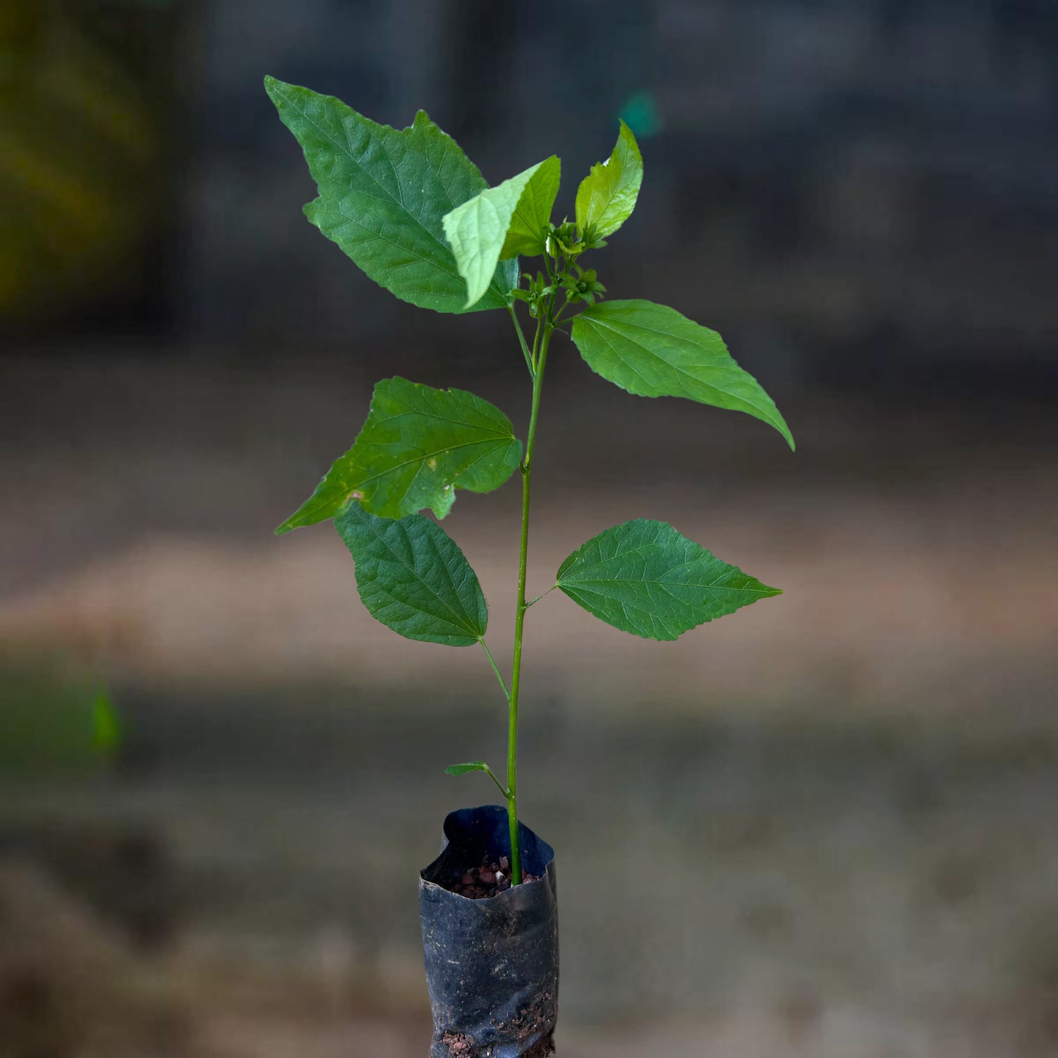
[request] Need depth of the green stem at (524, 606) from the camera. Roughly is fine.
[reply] 27 inches
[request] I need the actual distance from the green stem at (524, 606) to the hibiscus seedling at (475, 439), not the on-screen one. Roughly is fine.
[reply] 3 inches
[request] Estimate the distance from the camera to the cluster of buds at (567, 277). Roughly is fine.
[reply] 26 inches
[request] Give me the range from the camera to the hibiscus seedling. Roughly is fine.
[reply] 26 inches
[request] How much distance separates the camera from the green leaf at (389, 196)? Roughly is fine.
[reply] 26 inches
